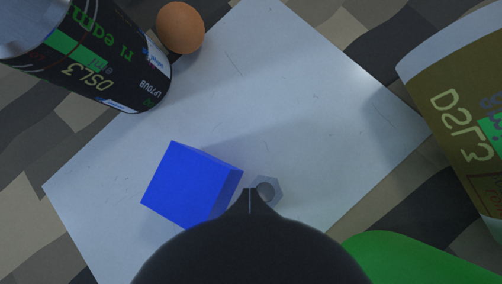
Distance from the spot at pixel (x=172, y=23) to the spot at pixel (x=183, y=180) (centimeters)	13.0
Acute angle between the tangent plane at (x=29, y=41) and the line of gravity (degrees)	45
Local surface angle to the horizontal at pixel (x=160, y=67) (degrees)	90
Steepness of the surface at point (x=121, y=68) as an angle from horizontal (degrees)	90
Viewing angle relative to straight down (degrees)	13
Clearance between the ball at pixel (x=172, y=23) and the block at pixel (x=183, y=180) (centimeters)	8.8
